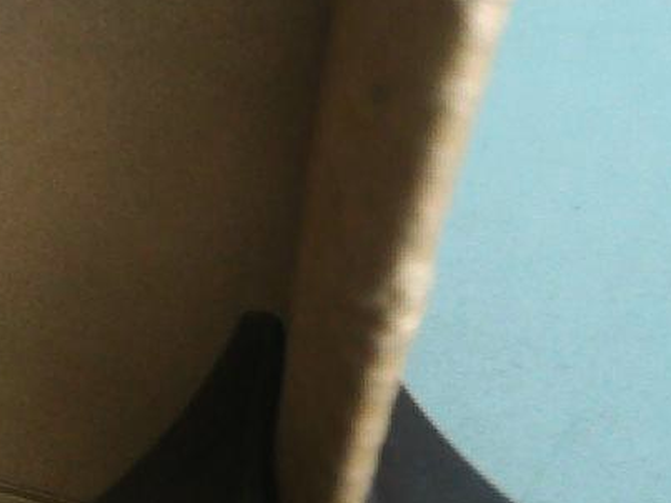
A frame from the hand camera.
From this vantage point, how far off is the box at (12, 42)? 14.5 centimeters
Give me the range from the camera to the point at (132, 164). 15.5 centimeters
Under 20 centimeters from the camera, the point at (506, 34)? No
Judging from the image, how far is the point at (132, 164) from the box at (12, 42)? 3.1 centimeters
So how much further back is the point at (42, 177) than the point at (333, 482), then? 7.7 centimeters
how far away is the point at (478, 352) from the camera in this shot 35.0 centimeters
